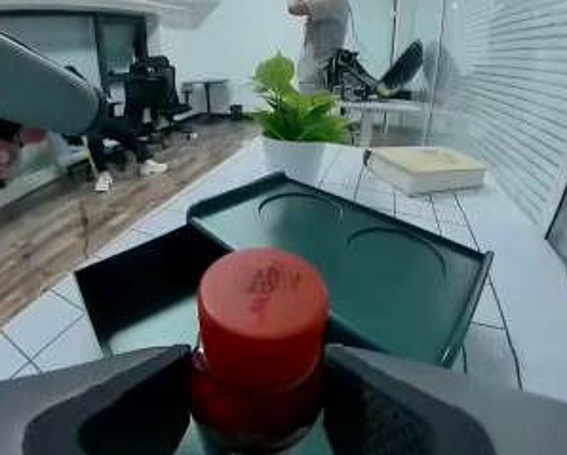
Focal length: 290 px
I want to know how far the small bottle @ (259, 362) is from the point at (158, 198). approx. 245.0 centimeters
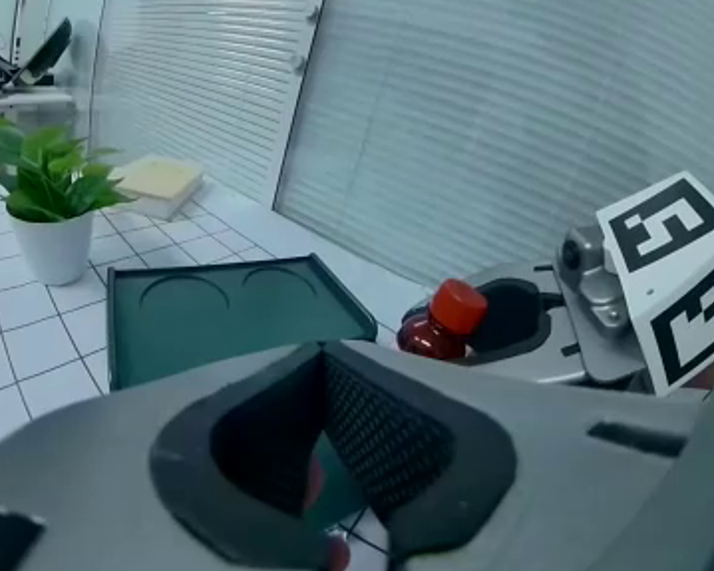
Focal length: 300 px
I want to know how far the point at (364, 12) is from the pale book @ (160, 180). approx. 51.5 centimeters
